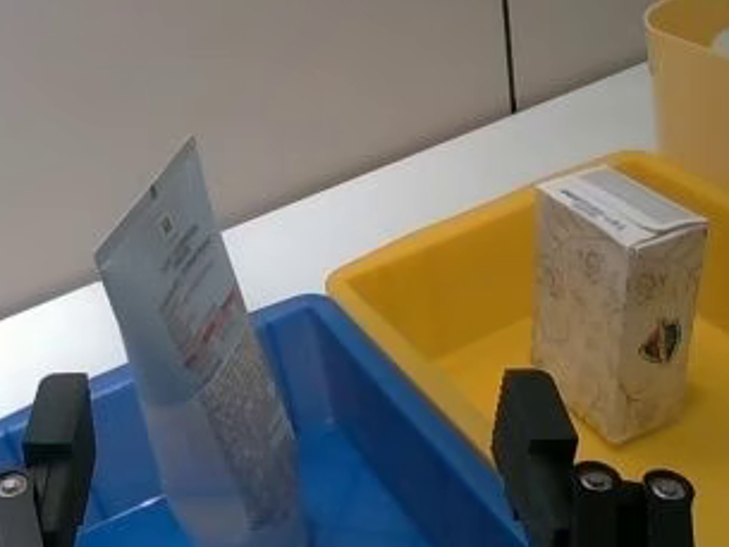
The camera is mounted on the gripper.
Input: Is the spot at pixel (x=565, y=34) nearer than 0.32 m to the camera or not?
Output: No
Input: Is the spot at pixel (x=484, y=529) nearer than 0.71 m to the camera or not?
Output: Yes
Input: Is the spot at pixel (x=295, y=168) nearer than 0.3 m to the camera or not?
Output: No
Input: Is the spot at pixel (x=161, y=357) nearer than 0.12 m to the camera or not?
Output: No
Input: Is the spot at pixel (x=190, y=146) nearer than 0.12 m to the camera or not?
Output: No
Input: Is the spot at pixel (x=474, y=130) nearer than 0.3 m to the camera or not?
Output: No
